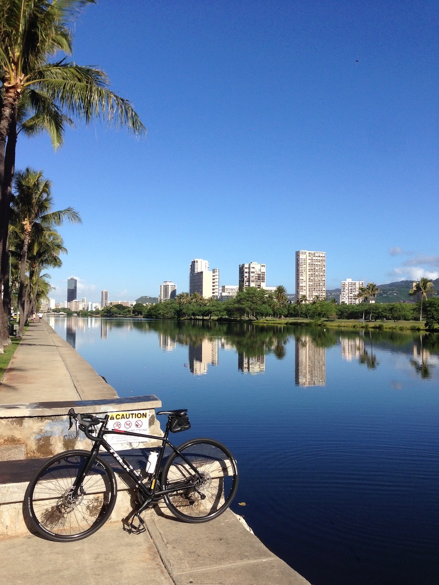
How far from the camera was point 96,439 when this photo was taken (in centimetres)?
447

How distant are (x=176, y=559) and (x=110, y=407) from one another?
9.78 feet

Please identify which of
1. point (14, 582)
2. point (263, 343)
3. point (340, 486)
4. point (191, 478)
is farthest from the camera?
point (263, 343)

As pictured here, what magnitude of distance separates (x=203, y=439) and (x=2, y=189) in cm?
1494

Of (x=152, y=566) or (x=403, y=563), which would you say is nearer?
(x=152, y=566)

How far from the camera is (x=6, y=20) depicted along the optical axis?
1393 cm

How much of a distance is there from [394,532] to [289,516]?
1571 millimetres

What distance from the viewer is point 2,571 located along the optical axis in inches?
148

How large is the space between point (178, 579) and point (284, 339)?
171 ft

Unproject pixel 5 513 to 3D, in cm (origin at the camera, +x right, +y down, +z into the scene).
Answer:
(-187, 193, 427)

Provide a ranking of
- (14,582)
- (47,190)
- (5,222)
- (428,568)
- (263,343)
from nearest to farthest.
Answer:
(14,582), (428,568), (5,222), (47,190), (263,343)

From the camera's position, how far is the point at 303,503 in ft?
27.2

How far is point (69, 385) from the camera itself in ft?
40.5

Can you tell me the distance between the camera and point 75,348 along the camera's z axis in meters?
40.2

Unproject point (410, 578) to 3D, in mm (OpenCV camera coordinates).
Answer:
(2409, 3608, 6148)

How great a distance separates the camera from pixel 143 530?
15.0ft

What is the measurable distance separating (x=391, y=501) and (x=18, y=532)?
6.46 metres

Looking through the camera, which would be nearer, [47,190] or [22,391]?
[22,391]

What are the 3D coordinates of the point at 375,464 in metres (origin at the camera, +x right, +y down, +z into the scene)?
(3.32, 3.65, 10.35)

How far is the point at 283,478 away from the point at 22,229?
31.2 meters

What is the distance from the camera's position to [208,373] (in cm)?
2436

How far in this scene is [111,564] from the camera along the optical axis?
400 centimetres

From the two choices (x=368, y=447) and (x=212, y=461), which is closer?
(x=212, y=461)
